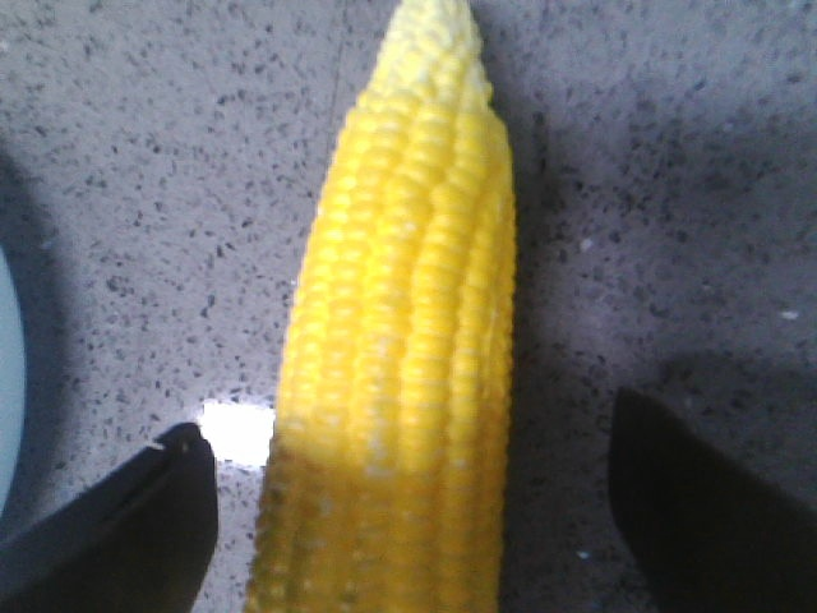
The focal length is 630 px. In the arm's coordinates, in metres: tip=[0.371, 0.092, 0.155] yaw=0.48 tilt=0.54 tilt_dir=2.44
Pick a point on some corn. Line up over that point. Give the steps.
Corn: pixel (381, 516)
Where the gripper would land: (420, 464)
Error right in the picture ≈ -0.005 m
Error up in the picture ≈ -0.007 m
Picture right, in the arm's axes = (cos(yaw), sin(yaw)) = (cos(0.48), sin(0.48)) = (0.887, 0.462)
Picture up, in the arm's axes = (-sin(yaw), cos(yaw)) = (-0.462, 0.887)
Move = error right · picture right + error up · picture up = -0.005 · (0.887, 0.462) + (-0.007) · (-0.462, 0.887) = (-0.001, -0.009) m
New position = tip + move = (0.371, 0.092) + (-0.001, -0.009) = (0.370, 0.083) m
Length of the move = √((-0.001)² + (-0.009)²) = 0.009 m
Lined up before moving (within 0.02 m)? 0.009 < 0.02, so yes
